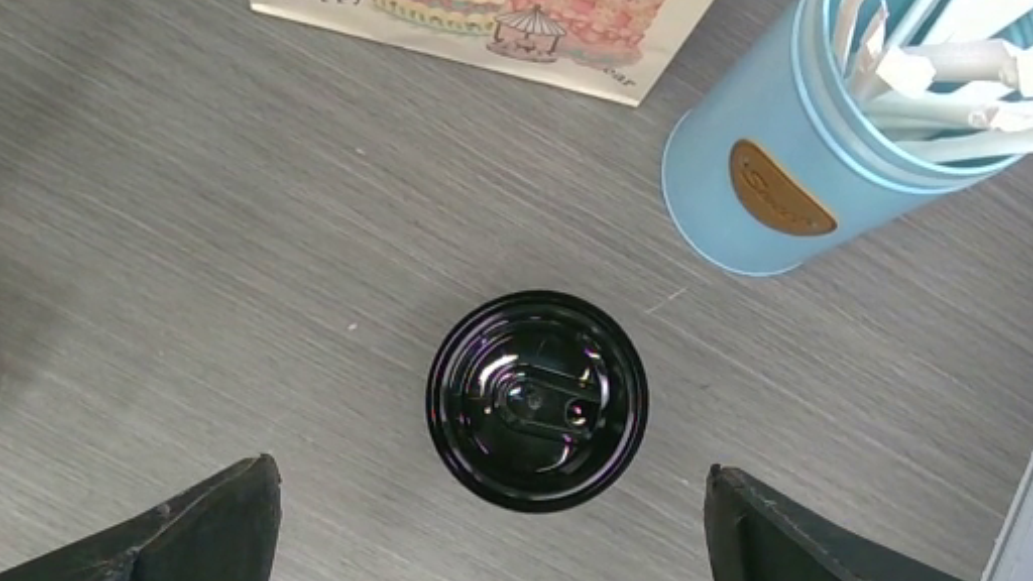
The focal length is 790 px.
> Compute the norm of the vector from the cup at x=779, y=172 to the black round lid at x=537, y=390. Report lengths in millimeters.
138 millimeters
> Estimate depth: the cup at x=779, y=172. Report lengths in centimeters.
33.3 centimeters
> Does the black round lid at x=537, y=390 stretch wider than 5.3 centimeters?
Yes
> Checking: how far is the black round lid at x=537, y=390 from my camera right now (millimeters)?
333 millimeters
